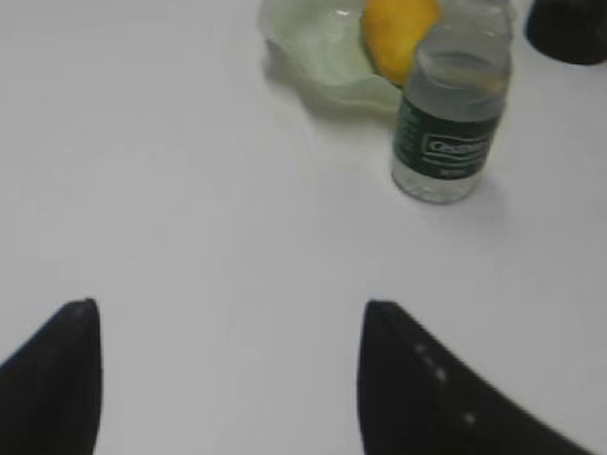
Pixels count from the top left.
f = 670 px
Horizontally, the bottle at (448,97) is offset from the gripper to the right.
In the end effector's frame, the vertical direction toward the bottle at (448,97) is down.
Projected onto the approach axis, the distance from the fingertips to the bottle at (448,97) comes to 30 cm.
